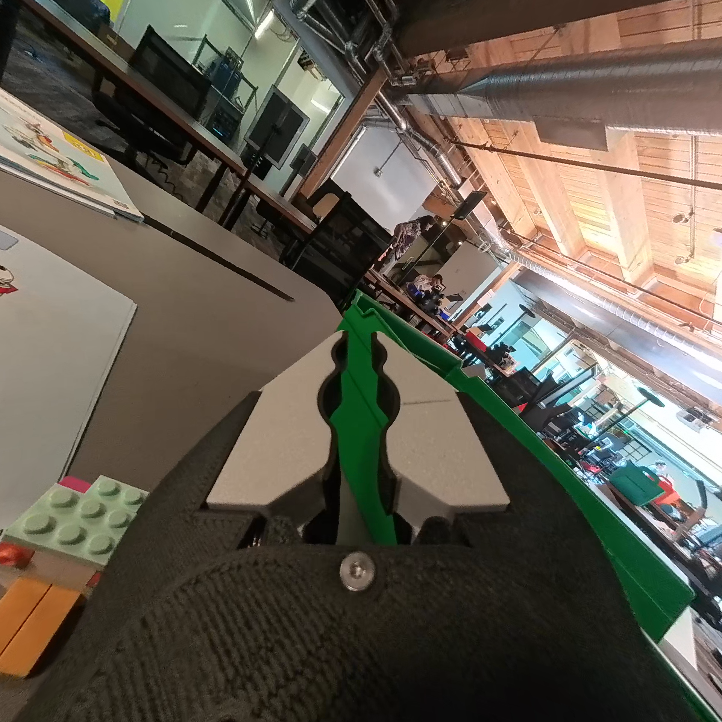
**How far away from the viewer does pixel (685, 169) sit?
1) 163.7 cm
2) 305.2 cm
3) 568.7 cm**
2) 305.2 cm

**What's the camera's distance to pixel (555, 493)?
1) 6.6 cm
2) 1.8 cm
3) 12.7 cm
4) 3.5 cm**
1) 6.6 cm

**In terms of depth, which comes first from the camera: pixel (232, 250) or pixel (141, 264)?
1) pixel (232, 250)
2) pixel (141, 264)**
2) pixel (141, 264)

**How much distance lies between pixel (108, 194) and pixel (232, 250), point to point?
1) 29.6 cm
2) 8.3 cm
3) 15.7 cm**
3) 15.7 cm

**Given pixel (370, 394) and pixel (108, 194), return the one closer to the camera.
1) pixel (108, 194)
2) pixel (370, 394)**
2) pixel (370, 394)

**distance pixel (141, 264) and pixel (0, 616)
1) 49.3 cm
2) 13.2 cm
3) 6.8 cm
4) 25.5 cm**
4) 25.5 cm

